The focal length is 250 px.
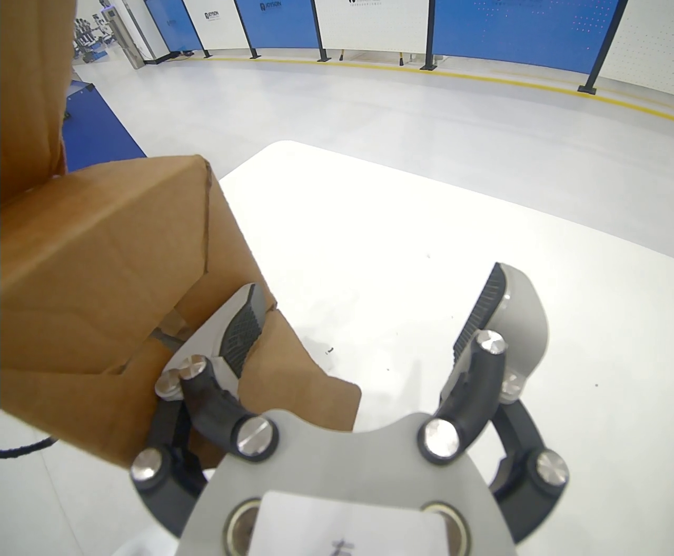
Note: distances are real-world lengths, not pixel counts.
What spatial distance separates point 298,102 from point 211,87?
1.74 m

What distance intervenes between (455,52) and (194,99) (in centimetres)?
323.8

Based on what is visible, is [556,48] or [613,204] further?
[556,48]

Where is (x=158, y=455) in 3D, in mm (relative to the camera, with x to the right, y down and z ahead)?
(-51, 51, 64)

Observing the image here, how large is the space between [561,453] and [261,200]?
59.5 cm

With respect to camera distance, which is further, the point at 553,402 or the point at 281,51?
the point at 281,51

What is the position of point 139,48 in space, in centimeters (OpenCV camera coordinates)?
(-397.0, -425.0, 434.7)

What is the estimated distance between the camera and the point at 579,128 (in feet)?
5.85

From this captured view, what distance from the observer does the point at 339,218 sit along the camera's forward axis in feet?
1.57

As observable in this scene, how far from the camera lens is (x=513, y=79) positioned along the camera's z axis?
234.7 centimetres

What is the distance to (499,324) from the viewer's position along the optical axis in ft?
0.26

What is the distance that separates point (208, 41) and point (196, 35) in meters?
0.25

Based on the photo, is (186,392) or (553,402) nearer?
(186,392)

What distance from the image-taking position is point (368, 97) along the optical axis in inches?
98.35

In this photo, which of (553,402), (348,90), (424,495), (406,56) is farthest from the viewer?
(406,56)

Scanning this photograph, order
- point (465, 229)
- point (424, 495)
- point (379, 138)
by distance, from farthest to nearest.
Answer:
point (379, 138), point (465, 229), point (424, 495)

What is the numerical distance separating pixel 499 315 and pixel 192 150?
2909mm

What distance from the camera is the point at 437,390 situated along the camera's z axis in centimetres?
29.2

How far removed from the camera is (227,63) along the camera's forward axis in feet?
13.29

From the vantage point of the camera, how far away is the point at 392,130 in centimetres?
205.1

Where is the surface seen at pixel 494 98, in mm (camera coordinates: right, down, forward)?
(1331, -1515, 2178)

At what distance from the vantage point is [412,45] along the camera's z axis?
109.07 inches

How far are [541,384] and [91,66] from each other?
7.46 meters
